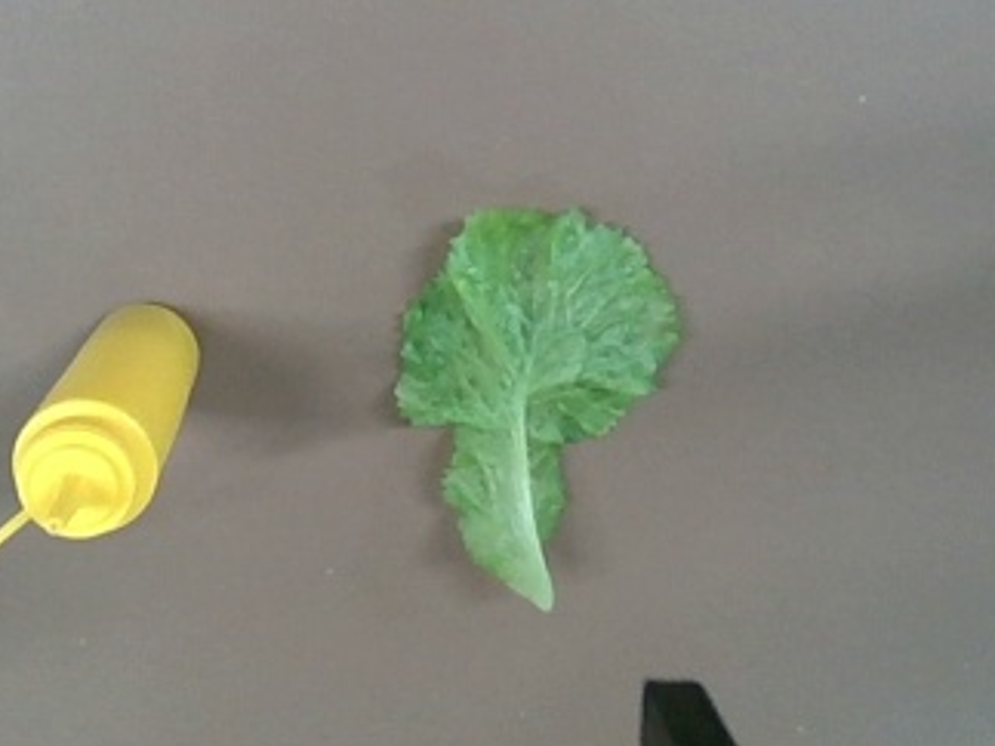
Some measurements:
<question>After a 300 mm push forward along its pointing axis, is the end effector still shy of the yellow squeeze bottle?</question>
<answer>Nope.</answer>
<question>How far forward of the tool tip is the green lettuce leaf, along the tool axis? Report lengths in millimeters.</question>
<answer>Counting only the direction the gripper points, the green lettuce leaf is ahead of the jaw tips by 346 mm.</answer>
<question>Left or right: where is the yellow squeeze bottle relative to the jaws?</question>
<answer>To reach the yellow squeeze bottle, the hand has to go left.</answer>
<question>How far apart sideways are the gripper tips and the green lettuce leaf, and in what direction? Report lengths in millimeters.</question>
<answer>To be in line with the green lettuce leaf, the fingertips should slide 82 mm right.</answer>
